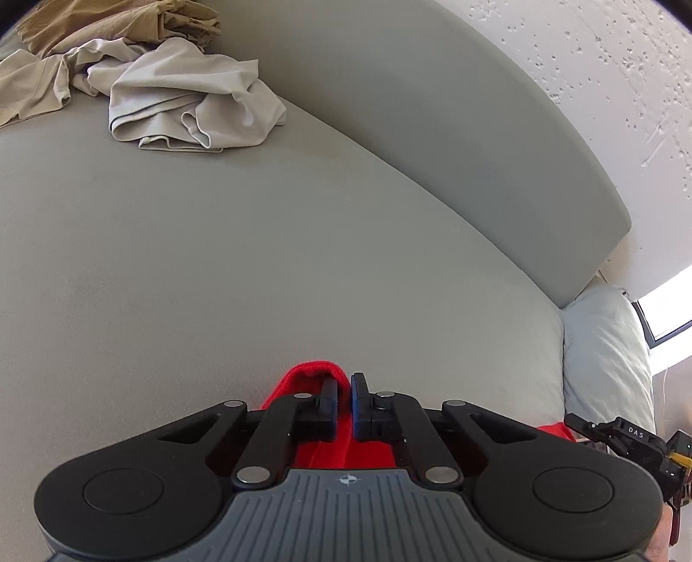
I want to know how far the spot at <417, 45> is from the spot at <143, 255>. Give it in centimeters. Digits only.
43.9
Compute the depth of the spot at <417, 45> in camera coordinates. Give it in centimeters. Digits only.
33.9
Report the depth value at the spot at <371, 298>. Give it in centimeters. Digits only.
26.1
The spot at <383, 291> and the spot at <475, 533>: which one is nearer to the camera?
spot at <475, 533>
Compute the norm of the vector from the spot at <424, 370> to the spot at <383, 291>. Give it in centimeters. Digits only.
7.5
